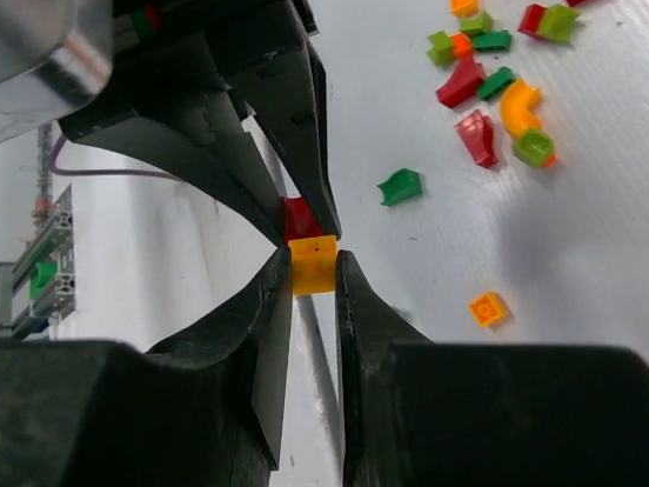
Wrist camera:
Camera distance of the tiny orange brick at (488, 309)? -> 10.9 inches.
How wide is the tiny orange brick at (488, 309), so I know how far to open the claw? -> 0.7 inches.
